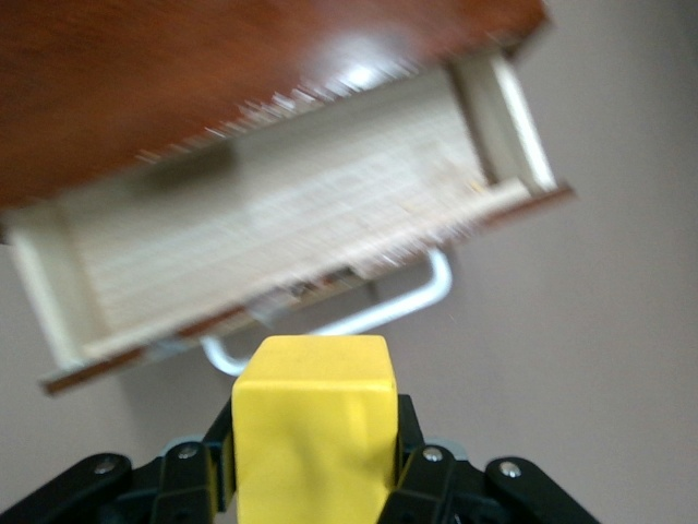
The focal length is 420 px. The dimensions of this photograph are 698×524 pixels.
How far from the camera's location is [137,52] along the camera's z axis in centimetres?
21.7

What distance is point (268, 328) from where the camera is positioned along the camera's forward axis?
1.390 feet

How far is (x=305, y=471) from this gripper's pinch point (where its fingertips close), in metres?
0.04

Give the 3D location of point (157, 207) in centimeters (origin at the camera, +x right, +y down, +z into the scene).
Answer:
(-13.7, -3.9, 29.7)

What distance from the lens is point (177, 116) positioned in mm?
217

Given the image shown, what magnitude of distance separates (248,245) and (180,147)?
98mm

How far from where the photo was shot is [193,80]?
21.8 cm

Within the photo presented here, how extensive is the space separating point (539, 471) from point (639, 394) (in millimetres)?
444

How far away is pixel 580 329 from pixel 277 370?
1.364ft

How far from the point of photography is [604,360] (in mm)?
449

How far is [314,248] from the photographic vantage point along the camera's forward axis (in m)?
0.31

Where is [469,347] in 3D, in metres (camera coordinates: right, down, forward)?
(0.123, 0.087, 0.439)

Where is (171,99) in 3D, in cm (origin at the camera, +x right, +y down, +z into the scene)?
(-9.3, -8.5, 21.7)

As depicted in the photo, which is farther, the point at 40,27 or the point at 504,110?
the point at 504,110

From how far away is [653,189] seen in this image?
0.46 meters

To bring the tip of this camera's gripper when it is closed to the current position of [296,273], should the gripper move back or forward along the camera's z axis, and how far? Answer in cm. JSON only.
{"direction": "forward", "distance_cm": 11.6}

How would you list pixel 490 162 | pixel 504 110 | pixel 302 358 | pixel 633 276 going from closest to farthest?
1. pixel 302 358
2. pixel 504 110
3. pixel 490 162
4. pixel 633 276

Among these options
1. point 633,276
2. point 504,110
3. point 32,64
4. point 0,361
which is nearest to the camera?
point 32,64

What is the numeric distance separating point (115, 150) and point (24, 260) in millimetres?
98

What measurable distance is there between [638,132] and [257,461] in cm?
52.3

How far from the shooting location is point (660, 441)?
45.1 cm

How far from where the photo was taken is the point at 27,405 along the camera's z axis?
1.327 feet

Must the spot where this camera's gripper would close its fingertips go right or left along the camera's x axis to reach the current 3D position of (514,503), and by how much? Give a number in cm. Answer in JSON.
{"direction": "right", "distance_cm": 4.9}

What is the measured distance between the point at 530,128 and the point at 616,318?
11.10 inches

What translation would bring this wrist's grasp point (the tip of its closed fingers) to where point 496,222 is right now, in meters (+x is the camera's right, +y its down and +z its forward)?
(0.098, -0.085, 0.089)

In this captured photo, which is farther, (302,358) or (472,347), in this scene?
(472,347)
